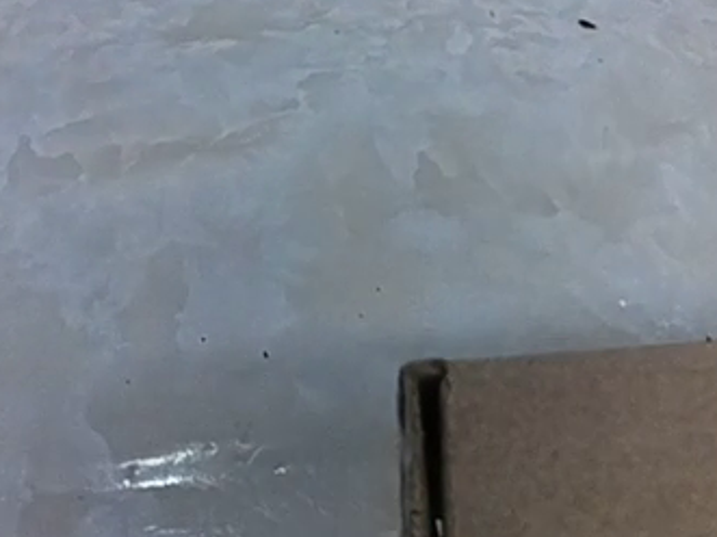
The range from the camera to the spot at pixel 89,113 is 20.4 centimetres.
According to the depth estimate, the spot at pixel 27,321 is 16.4 centimetres from the camera.
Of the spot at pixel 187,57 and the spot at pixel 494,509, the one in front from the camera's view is the spot at pixel 494,509.
